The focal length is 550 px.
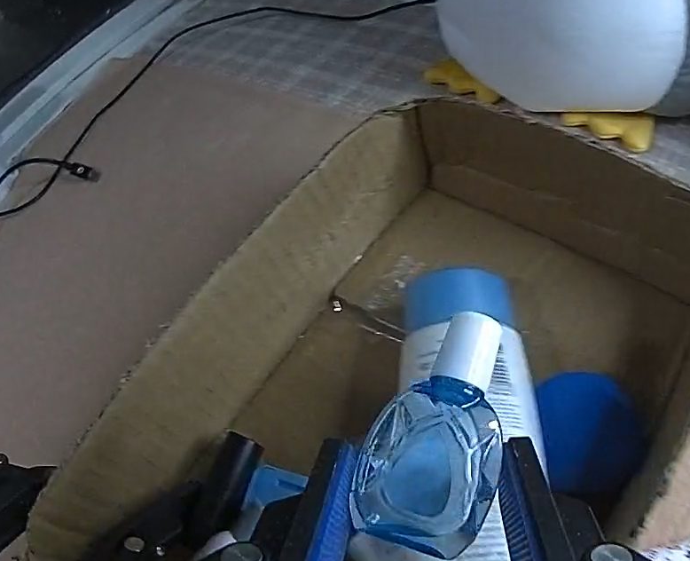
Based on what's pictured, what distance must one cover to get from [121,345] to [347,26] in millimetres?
307

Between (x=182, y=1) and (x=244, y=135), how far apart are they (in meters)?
0.31

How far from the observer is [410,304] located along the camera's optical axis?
216mm

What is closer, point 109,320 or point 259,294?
point 259,294

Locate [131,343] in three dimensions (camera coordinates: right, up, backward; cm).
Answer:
(-11.7, -3.3, -28.4)

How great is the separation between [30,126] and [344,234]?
40.0 cm

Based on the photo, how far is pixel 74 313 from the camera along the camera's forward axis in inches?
12.24

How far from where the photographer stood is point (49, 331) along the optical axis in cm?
30.8

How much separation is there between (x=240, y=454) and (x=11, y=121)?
451mm

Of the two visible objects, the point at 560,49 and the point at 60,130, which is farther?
the point at 60,130

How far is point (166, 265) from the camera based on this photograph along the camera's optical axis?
0.31 meters

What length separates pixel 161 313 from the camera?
0.29 metres

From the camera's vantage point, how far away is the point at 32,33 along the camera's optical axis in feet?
1.52

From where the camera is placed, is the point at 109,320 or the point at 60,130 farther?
the point at 60,130

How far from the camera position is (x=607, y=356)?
0.21 meters

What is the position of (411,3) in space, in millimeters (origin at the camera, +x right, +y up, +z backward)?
(49, 235, -422)

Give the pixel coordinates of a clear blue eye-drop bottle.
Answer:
(419,461)

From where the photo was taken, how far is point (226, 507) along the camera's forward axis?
0.20 metres
